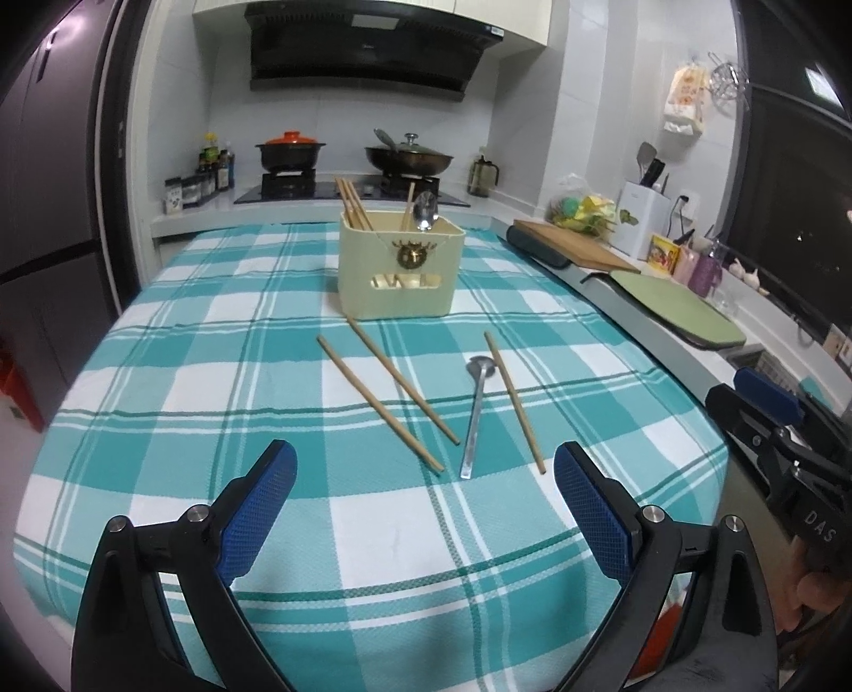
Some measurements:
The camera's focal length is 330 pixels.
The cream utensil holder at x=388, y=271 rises 117 mm from the table.
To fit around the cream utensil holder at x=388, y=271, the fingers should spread 161 mm.
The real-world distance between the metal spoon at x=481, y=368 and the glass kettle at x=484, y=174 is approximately 1223 mm.
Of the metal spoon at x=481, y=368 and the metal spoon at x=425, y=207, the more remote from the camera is the metal spoon at x=425, y=207.
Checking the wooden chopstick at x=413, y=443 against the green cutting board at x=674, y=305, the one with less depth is the wooden chopstick.
